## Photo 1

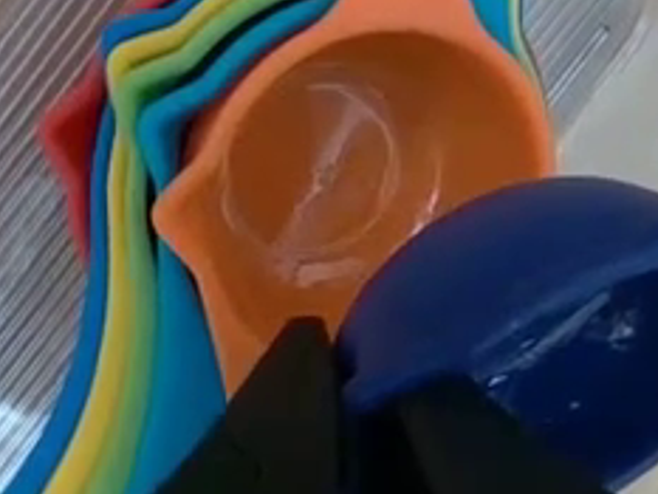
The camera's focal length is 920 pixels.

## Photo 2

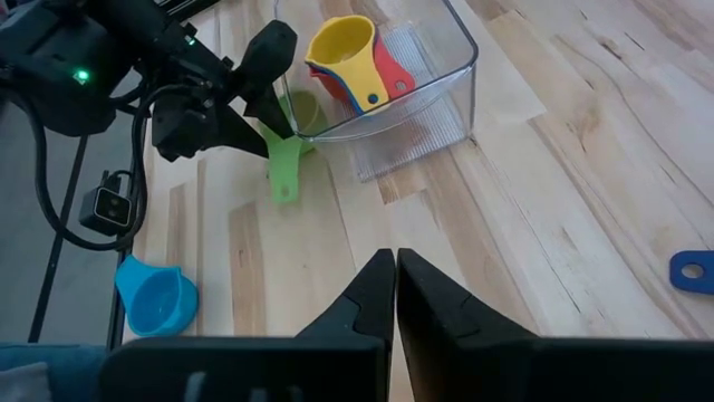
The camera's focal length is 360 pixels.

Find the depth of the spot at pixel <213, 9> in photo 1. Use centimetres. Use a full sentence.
The spot at pixel <213, 9> in photo 1 lies at roughly 13.5 cm from the camera.

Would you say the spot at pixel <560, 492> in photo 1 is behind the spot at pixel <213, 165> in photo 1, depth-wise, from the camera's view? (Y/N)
N

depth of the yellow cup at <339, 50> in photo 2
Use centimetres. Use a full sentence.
Along the camera's viewing axis, the yellow cup at <339, 50> in photo 2 is 37.9 cm out.

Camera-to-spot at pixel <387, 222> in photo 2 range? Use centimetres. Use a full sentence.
Relative to the camera, the spot at pixel <387, 222> in photo 2 sits at a depth of 34.3 cm.

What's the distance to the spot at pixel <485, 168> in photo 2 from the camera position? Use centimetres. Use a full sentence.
Along the camera's viewing axis, the spot at pixel <485, 168> in photo 2 is 33.4 cm out.

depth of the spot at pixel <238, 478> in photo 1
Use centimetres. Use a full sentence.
The spot at pixel <238, 478> in photo 1 appears at a camera distance of 6.7 cm.

